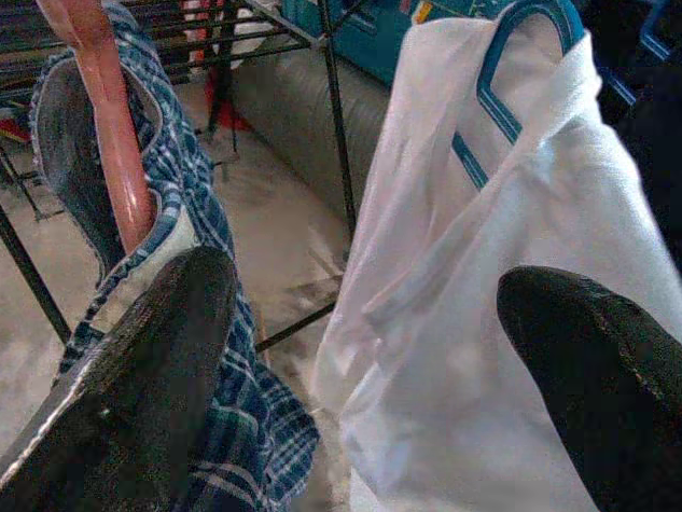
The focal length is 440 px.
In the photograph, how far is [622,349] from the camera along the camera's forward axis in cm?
6.5

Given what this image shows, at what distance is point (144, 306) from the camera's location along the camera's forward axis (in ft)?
0.24

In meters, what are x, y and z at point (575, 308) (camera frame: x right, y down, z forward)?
(0.042, 0.009, 0.076)

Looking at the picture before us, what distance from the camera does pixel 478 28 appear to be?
239 millimetres

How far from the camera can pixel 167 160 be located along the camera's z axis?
13.6cm

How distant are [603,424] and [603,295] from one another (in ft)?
0.07

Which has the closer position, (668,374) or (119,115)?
(668,374)

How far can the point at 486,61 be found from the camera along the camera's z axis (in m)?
0.24

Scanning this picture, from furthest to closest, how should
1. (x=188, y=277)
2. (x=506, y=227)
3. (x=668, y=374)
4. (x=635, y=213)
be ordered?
(x=506, y=227), (x=635, y=213), (x=188, y=277), (x=668, y=374)

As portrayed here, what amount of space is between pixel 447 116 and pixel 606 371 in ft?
0.75

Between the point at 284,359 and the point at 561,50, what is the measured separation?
790 millimetres

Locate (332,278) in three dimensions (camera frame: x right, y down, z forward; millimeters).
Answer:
(-21, 55, 1069)

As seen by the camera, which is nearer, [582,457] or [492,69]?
[582,457]

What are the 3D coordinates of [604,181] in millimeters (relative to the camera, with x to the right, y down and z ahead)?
(99, -28, 160)

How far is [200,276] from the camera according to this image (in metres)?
0.08

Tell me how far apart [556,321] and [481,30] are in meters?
0.22

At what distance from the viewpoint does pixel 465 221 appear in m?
0.21

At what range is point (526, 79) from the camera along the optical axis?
0.22 meters

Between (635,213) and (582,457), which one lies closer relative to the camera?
(582,457)

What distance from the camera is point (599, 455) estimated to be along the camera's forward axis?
0.07 m

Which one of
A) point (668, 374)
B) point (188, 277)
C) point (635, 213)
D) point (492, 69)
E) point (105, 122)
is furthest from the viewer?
point (492, 69)

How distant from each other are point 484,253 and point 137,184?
0.16 m
